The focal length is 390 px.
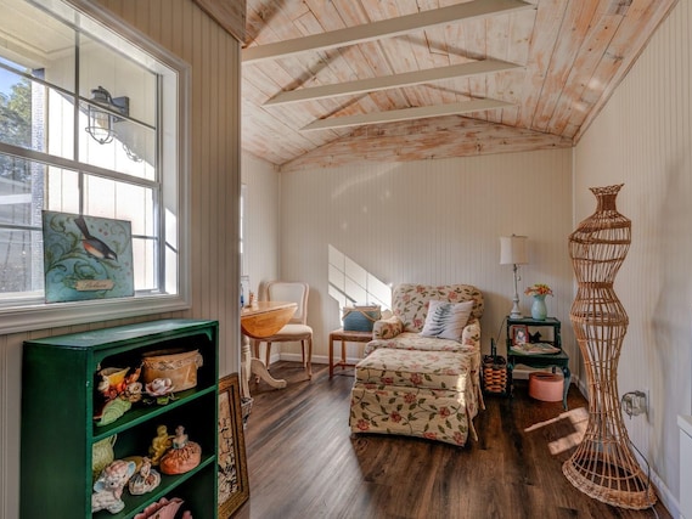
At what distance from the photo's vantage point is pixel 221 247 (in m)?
2.06

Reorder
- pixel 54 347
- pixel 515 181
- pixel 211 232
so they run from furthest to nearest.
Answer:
pixel 515 181
pixel 211 232
pixel 54 347

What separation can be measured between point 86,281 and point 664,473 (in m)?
2.71

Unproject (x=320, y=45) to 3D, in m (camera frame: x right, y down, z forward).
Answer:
(-0.16, -1.36, 2.50)

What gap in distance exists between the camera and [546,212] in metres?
3.83

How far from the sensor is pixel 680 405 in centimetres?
171

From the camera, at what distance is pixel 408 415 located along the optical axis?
2.60 metres

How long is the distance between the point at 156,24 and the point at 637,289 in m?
2.81

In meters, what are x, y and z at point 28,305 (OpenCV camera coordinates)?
(-1.01, 0.15, 1.28)

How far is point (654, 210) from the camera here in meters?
2.01

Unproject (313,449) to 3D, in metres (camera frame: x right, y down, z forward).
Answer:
(-0.21, 1.21, 2.51)

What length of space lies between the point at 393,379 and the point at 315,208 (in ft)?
8.38

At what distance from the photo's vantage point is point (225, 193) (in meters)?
2.09

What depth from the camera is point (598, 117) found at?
293 cm

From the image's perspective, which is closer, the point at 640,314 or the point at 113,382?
the point at 113,382

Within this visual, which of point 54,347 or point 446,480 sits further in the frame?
point 446,480

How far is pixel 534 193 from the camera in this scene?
3.87 m

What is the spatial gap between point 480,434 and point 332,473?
1.11 metres

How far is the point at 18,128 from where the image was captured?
1.30 meters

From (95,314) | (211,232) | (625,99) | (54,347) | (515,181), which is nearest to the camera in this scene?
(54,347)

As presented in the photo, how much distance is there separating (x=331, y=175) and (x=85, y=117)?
3218 mm

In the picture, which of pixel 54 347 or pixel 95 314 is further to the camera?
pixel 95 314

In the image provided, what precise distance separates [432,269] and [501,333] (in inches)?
37.4
